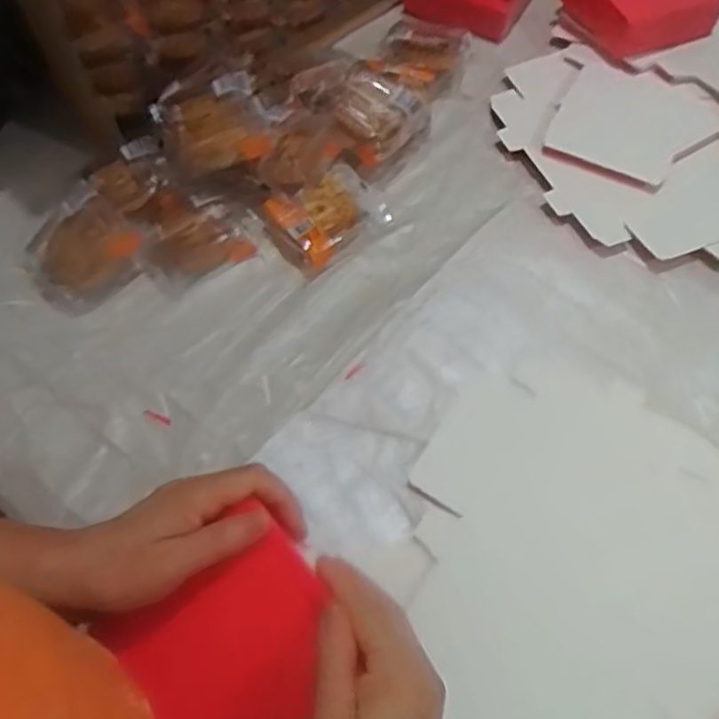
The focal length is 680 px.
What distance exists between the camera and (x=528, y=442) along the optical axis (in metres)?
0.561

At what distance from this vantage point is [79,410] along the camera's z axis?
58.4 centimetres

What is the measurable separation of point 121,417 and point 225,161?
0.259 m

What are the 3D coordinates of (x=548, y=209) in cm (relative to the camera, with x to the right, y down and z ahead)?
(18.8, -15.0, 68.3)

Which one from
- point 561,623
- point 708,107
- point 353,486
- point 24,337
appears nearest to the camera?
point 561,623

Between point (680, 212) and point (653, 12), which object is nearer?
point (680, 212)

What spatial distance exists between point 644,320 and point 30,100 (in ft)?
2.233

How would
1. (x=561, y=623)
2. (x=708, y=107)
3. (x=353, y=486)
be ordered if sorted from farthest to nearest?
(x=708, y=107)
(x=353, y=486)
(x=561, y=623)

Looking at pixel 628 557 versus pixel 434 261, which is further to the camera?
pixel 434 261

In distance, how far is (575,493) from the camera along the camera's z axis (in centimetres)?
54.0

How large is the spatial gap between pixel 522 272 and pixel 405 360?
5.80 inches

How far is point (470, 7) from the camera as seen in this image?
0.819 m

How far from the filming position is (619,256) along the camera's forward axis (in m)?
0.653

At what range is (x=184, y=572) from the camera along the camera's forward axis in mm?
386

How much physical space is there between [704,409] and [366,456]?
0.943 ft

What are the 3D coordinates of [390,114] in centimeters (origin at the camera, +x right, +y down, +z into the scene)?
(3.1, -24.8, 69.3)

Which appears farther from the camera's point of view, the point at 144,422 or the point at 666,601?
the point at 144,422

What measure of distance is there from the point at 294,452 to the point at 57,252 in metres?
0.297

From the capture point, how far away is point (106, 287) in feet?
2.123

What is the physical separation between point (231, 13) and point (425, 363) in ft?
1.561

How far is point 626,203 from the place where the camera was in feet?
2.217

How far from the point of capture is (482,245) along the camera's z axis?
2.197ft

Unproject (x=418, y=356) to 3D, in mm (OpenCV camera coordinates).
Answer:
(53, -3, 611)
